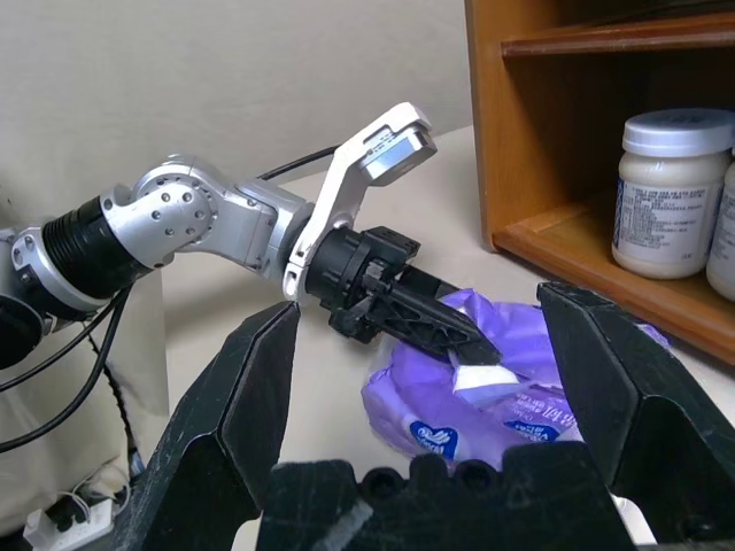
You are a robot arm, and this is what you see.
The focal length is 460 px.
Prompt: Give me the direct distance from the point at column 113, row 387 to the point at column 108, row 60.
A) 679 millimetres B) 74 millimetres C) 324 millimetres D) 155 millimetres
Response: A

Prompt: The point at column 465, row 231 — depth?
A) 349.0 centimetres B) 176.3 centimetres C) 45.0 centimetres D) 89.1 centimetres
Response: C

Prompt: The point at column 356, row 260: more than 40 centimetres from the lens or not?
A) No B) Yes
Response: A

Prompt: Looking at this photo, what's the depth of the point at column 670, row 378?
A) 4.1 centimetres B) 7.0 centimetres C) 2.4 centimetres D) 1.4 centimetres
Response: B

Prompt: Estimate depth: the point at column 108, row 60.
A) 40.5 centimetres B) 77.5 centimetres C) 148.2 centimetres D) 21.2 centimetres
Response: B

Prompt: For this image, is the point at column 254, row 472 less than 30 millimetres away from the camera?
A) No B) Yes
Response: A

